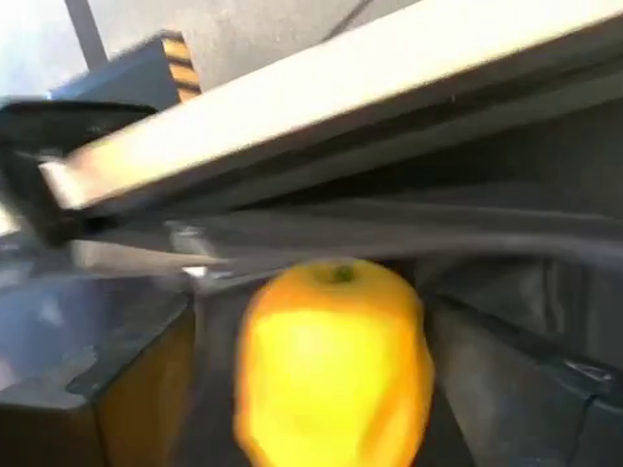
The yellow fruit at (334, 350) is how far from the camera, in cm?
9.5cm.
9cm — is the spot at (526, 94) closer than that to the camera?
no
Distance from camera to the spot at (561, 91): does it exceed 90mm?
yes
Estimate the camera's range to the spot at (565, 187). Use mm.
141mm.
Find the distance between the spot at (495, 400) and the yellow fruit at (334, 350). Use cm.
Around 3.3cm.
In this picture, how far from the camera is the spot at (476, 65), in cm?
I'd estimate 12.6cm.
